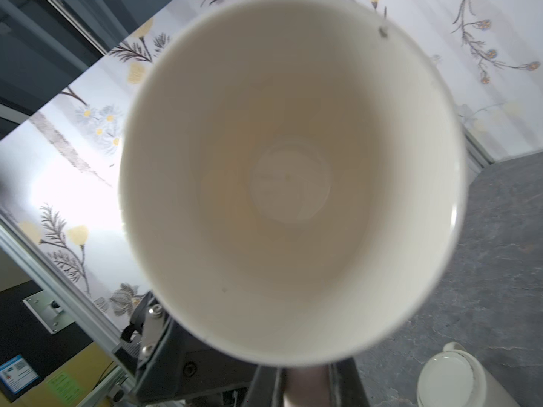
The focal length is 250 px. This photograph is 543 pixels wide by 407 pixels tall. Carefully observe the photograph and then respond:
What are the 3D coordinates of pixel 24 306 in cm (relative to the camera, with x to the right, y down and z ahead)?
(-61.4, 24.1, 75.2)

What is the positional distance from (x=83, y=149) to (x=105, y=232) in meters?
0.207

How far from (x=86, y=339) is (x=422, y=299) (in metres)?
0.973

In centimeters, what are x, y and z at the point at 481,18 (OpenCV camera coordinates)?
(44.9, -37.2, 47.5)

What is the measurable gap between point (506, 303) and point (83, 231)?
35.46 inches

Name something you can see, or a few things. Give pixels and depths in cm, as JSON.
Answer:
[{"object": "white mug", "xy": [456, 388], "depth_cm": 25.0}, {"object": "pink handle", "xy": [305, 392], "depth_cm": 6.8}, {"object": "bench", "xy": [522, 196], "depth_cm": 46.3}]

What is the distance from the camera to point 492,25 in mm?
467

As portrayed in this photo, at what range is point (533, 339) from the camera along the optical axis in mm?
287

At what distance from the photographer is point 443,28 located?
1.807 feet

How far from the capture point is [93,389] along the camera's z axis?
74.8 cm

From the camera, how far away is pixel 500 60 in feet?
1.622

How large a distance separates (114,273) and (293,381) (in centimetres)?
76.2

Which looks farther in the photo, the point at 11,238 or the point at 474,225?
the point at 11,238

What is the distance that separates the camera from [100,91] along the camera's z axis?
2.388 feet

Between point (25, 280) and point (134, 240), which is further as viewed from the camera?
point (25, 280)

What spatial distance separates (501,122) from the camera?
1.911 ft

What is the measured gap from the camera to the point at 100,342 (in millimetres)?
670

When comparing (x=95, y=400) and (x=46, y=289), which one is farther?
(x=95, y=400)
